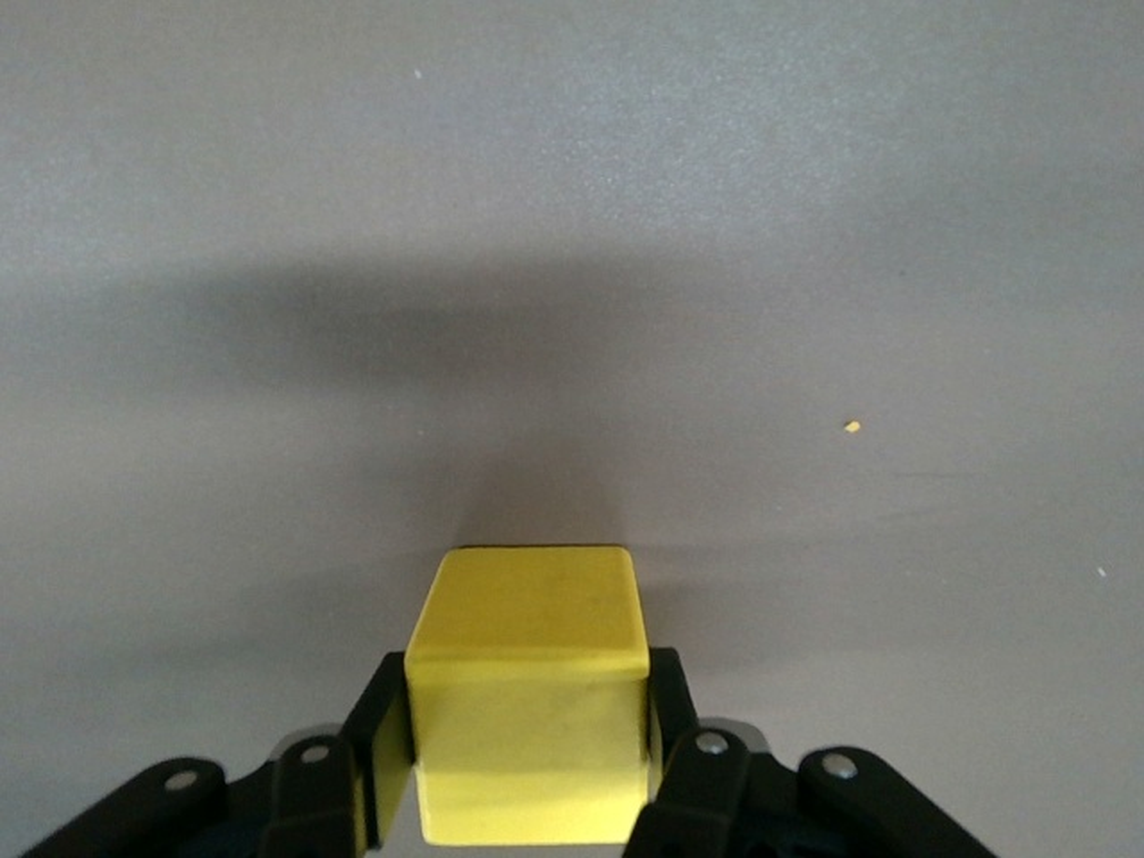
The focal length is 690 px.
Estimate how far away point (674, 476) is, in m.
0.17
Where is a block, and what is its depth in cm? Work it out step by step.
Pixel: (529, 617)
Edges: (410, 709), (648, 684)
Size in the image = √((648 − 410)² + (709 − 684)²) = 239 px
Real size ≈ 4.8 cm
Depth = focal length × real size ÷ size in the image = 690 × 4.8 ÷ 239 = 13.9 cm
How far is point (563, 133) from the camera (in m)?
0.15
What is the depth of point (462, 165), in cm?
15.5
